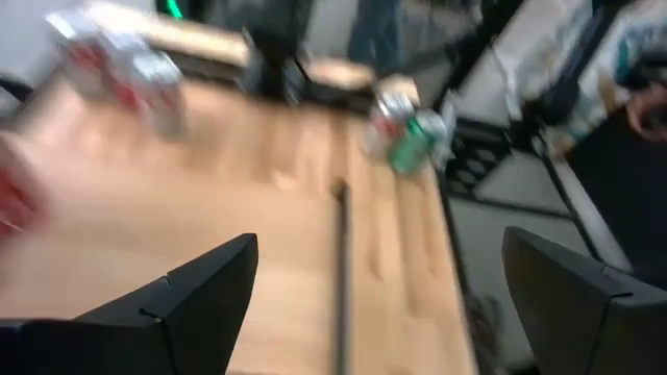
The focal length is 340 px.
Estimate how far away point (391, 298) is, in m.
0.515
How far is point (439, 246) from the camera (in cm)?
59.6
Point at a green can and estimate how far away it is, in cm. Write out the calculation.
Location: (413, 147)
Edge pixels: (398, 173), (434, 112)
Size in pixels = √((434 - 398)² + (173 - 112)²) = 71 px
Actual size ≈ 13.3 cm
Distance = focal length × actual size / size in pixels = 340 × 13.3 / 71 = 63.7 cm
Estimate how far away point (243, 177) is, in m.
0.570
